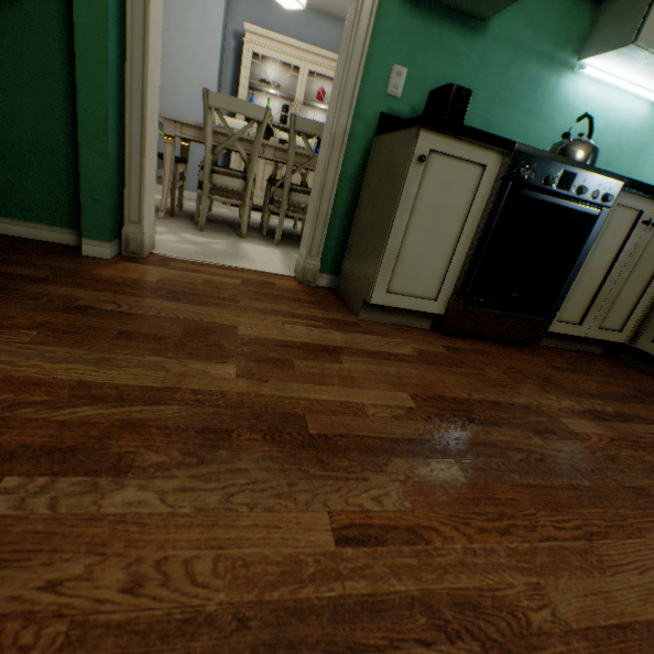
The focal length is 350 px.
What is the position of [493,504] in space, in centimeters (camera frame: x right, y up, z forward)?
(38, -40, 80)

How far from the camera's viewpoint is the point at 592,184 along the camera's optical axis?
1.58 meters

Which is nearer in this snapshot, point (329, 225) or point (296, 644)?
point (296, 644)

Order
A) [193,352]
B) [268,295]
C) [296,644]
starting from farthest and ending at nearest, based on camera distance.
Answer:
[268,295]
[193,352]
[296,644]

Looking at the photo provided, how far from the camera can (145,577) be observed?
50 cm

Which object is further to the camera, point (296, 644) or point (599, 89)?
point (599, 89)

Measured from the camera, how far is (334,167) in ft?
6.16

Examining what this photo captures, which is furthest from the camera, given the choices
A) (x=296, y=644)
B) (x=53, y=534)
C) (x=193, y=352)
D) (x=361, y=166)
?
(x=361, y=166)

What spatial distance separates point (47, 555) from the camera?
50 centimetres

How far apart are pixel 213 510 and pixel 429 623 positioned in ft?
1.29

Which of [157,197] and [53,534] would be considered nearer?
[53,534]

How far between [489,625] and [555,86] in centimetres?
247

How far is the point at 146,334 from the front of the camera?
3.75ft

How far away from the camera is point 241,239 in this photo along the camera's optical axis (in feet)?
9.57

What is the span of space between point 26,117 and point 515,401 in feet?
7.79

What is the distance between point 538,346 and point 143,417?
6.73 ft

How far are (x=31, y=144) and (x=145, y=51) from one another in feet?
2.21

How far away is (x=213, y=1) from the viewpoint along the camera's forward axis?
3.88 m

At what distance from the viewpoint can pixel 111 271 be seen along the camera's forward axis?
5.20ft

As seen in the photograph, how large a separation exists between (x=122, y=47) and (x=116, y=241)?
2.75 feet

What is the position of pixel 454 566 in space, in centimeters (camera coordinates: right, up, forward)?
(23, -43, 64)

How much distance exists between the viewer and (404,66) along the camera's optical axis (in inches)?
69.7

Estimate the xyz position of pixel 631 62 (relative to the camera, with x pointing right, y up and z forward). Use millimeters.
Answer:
(1522, 1324, 1807)
